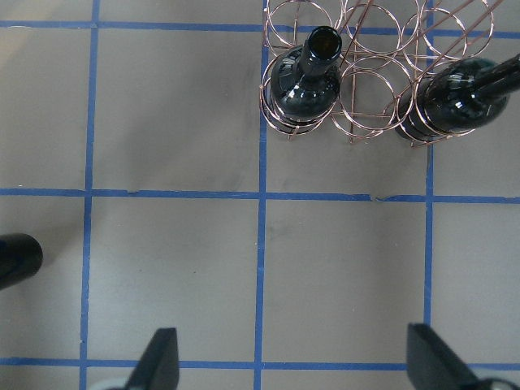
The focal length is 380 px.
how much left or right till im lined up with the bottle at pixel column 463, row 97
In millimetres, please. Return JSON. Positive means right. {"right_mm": 180}
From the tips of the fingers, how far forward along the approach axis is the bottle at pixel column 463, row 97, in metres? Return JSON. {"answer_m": 0.210}
